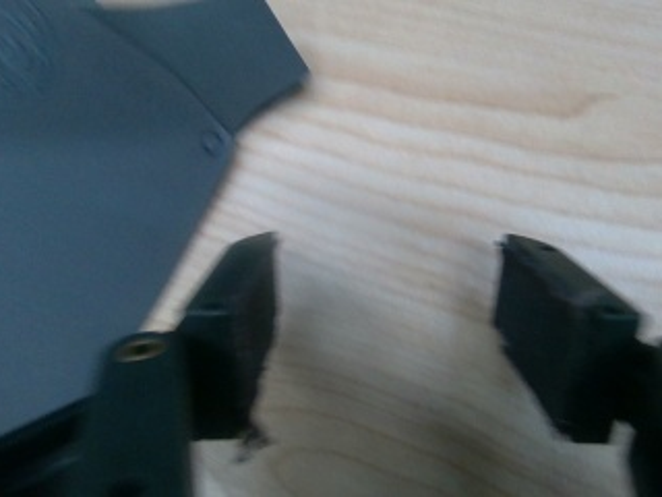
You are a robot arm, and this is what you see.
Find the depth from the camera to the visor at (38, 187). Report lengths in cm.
10.6
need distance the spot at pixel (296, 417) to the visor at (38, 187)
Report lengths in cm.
8.2
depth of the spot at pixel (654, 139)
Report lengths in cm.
12.9
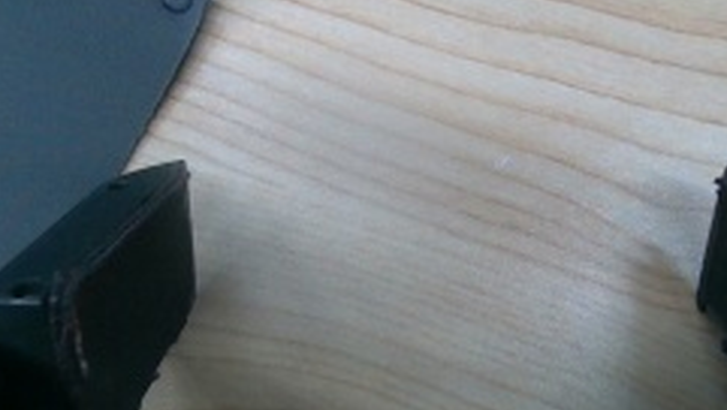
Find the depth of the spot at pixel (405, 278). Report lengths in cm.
10.9
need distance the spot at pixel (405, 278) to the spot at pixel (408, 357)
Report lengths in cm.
1.3
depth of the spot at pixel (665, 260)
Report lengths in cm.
10.8
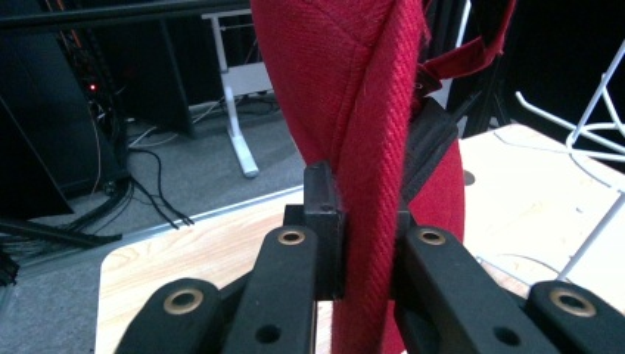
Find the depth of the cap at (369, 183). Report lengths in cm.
8.0
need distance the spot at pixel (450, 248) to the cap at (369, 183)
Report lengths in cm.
2.4
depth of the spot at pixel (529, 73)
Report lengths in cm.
126.8
